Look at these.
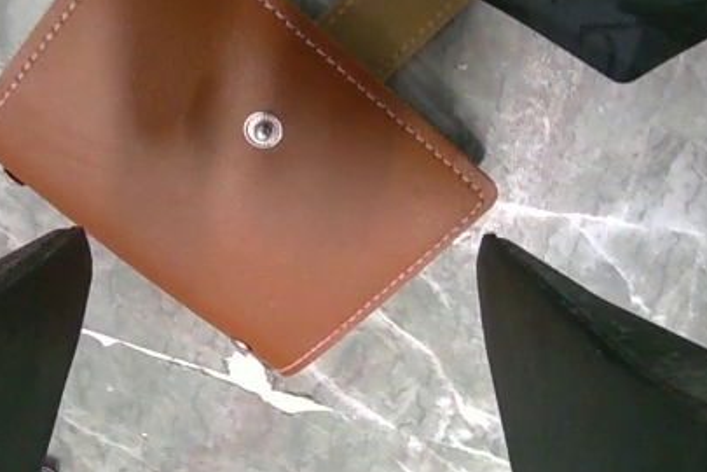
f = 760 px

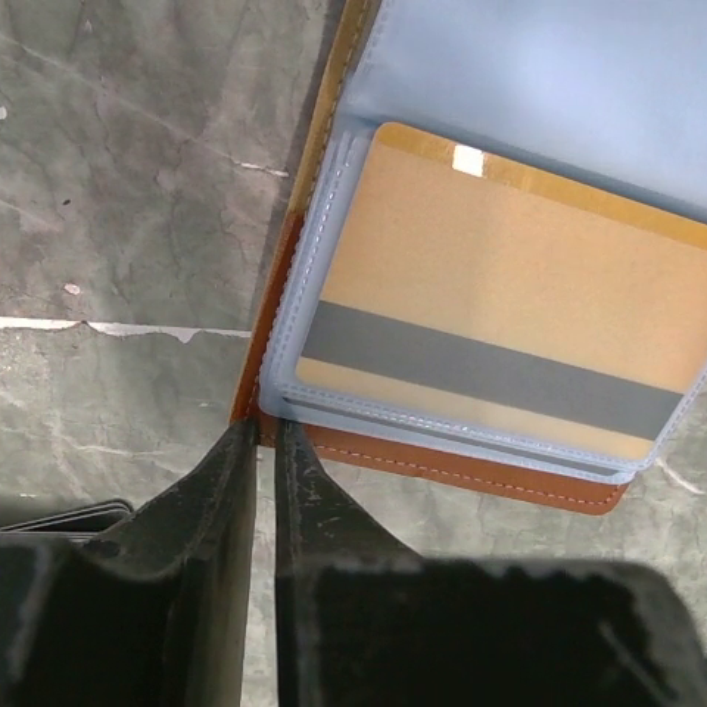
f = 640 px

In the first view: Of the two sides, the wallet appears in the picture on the left.
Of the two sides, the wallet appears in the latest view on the right.
